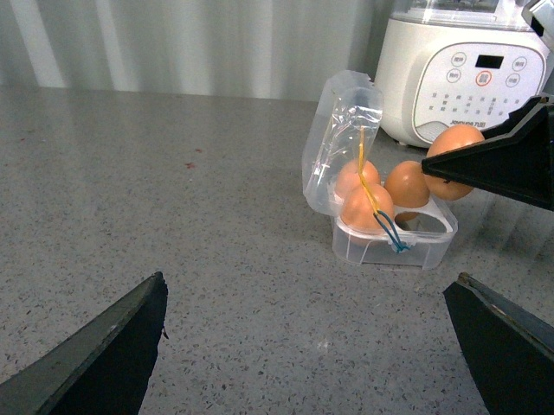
My fingers reach the white machine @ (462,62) once I move 22 centimeters right, 2 centimeters up and 37 centimeters forward.
